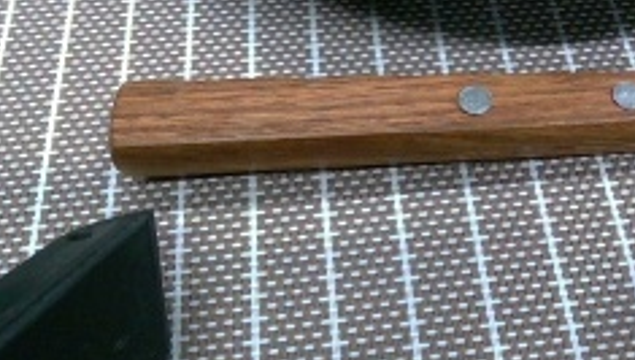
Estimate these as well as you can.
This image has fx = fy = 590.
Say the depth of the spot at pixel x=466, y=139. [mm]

The depth is 99 mm.

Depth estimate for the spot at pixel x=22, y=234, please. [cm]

10.9 cm or so.

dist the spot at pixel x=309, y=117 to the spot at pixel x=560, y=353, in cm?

About 5.7 cm, straight-line.

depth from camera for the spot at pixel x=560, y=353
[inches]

The depth is 3.5 in.

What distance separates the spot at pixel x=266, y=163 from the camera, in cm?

10.4 cm from the camera.

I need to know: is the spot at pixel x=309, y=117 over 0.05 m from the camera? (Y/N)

Y

